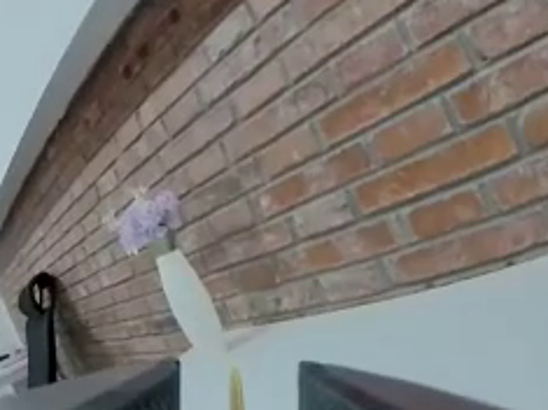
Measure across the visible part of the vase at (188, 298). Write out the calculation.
True span ≈ 20.5 cm
Edges: (165, 252), (213, 348)
Span in the image = √((213 − 165)² + (348 − 252)²) = 107 px
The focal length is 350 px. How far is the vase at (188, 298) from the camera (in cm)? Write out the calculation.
Distance from the camera = focal length × true span / span in the image = 350 × 20.5 / 107 = 67.1 cm
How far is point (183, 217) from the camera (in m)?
0.78
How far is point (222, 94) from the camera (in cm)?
63.3
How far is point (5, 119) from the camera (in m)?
0.98
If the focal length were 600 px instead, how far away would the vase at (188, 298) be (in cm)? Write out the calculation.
Distance from the camera = focal length × true span / span in the image = 600 × 20.5 / 107 = 115.0 cm
